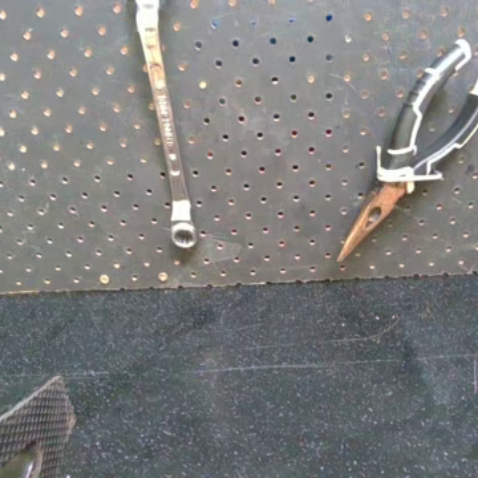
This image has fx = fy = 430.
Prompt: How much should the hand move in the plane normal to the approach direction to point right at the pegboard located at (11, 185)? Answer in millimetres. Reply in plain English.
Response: Move 219 mm to the left and 39 mm down.

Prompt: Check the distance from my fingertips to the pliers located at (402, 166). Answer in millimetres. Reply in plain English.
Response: It's 239 mm.

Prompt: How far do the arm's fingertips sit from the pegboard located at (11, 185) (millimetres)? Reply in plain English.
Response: The gap is 327 mm.

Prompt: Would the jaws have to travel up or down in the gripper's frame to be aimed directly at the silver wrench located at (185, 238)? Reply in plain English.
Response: You'd move down.

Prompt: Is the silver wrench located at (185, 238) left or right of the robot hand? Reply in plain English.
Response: Left, as far as I can tell.

